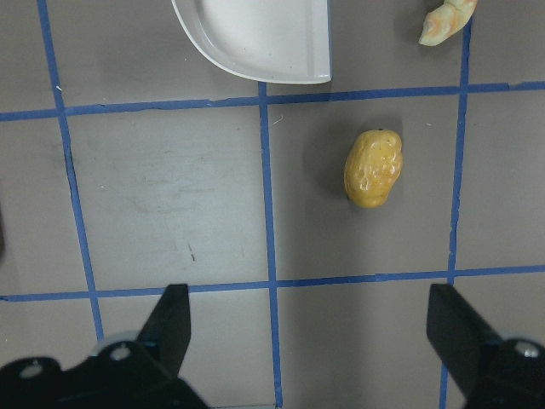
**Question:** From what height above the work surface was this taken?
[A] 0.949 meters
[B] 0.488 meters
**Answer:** B

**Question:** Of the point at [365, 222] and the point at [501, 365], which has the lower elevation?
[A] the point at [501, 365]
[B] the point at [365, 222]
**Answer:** B

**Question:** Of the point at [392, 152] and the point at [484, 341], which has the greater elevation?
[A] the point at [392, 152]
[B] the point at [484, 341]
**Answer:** B

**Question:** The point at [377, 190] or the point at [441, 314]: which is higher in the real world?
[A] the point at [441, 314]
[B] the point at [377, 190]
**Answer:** A

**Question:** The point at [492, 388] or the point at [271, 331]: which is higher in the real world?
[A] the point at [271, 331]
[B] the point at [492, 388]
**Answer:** B

